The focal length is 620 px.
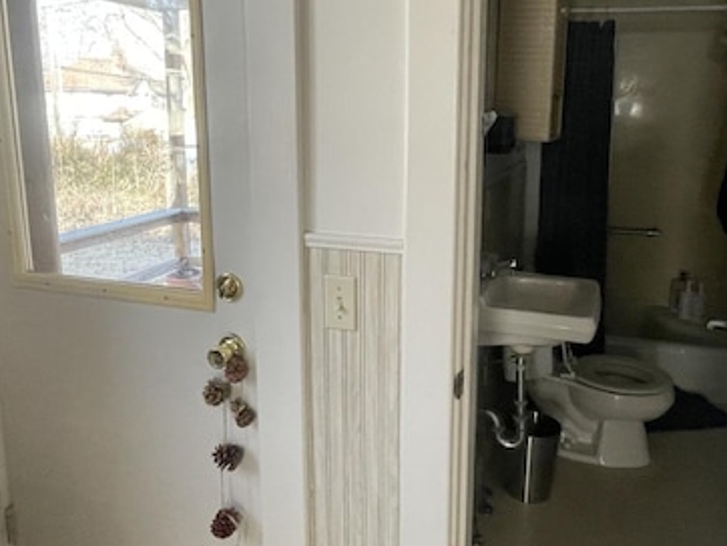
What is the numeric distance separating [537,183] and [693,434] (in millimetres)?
1390

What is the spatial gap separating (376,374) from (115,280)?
0.66m

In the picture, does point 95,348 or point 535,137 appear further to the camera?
point 535,137

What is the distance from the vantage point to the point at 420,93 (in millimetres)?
1035

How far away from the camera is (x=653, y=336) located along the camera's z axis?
3286mm

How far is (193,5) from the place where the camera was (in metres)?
1.21

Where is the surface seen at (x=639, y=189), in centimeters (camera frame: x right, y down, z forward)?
(149, -45, 320)

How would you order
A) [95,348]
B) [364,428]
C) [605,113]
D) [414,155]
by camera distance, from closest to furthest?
[414,155]
[364,428]
[95,348]
[605,113]

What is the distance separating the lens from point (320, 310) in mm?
1223

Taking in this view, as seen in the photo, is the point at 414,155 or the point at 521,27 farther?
the point at 521,27

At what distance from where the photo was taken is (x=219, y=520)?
1425 millimetres

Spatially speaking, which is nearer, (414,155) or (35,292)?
(414,155)

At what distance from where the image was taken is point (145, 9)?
1.28m

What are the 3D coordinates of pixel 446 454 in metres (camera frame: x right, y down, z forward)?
(0.16, 0.34, 1.20)

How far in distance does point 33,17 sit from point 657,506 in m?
2.46

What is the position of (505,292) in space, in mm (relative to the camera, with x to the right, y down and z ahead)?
(485, 61, 2081)

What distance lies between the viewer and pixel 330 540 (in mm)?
1360

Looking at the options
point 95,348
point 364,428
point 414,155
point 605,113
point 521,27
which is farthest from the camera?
point 605,113

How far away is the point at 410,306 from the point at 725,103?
2.64 m

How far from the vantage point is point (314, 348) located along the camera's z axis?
1.25 m

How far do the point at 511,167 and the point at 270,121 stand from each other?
1.44 metres

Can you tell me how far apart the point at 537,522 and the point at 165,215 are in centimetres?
166

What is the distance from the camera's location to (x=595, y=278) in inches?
125
